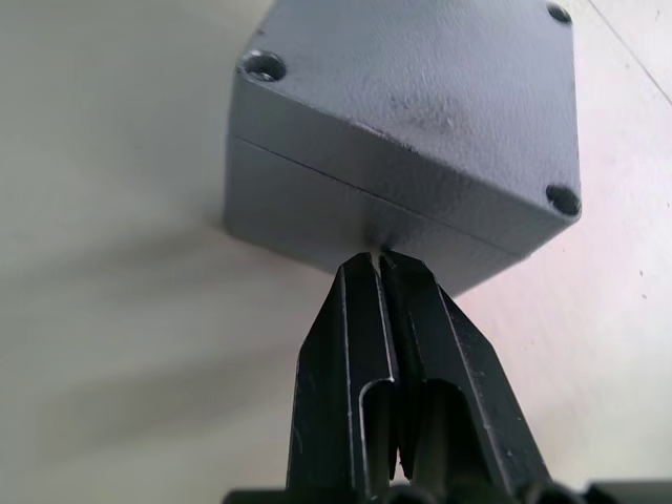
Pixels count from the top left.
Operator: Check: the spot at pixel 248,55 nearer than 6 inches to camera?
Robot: yes
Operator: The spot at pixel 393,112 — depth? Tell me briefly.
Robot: Close to 3.2 inches.
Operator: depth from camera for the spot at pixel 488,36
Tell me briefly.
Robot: About 4.2 inches.
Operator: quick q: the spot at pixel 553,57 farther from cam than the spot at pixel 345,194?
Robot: yes
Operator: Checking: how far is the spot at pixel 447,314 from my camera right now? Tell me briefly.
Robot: Looks like 3.0 inches.
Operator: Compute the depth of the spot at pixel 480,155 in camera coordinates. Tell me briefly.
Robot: Approximately 3.3 inches.
